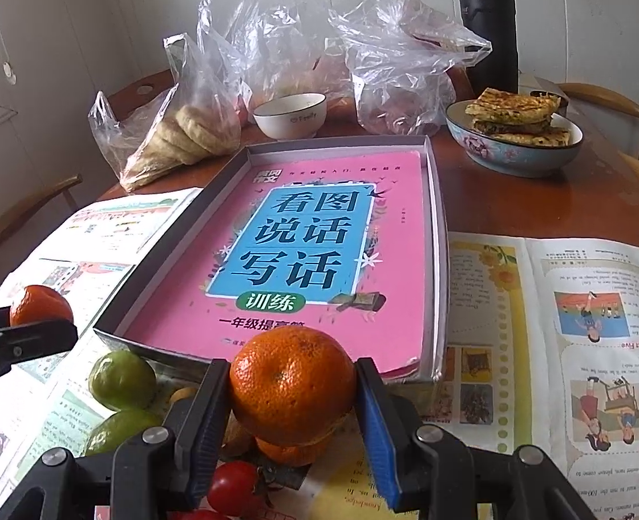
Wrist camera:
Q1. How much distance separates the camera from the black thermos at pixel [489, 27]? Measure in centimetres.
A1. Around 44.0 cm.

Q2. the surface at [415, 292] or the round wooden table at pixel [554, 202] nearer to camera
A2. The surface at [415, 292].

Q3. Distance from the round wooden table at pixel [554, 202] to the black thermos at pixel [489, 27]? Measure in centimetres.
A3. Around 35.7 cm.

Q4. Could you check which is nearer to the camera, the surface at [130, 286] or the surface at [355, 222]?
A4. The surface at [130, 286].

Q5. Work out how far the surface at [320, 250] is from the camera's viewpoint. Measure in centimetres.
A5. Around 27.9 cm.

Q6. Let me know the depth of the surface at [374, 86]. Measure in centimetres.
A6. Around 42.6 cm.

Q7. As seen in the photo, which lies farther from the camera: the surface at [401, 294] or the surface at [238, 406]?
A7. The surface at [401, 294].

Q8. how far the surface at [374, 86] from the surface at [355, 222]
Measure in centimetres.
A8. Around 23.8 cm.

